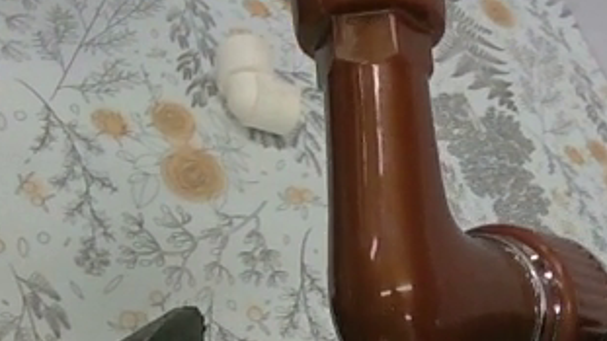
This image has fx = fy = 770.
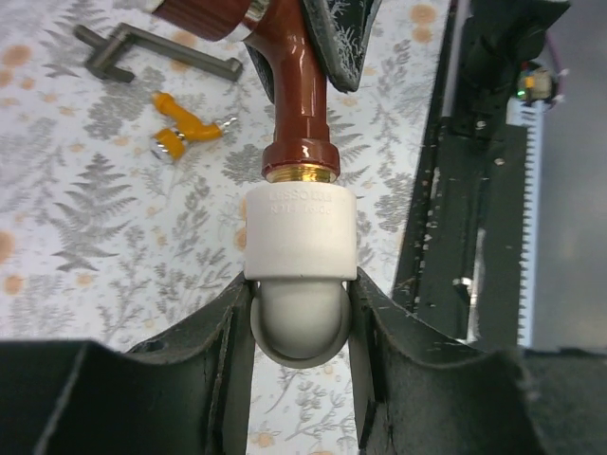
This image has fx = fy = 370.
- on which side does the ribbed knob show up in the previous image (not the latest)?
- Right.
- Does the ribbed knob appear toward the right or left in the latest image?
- Left.
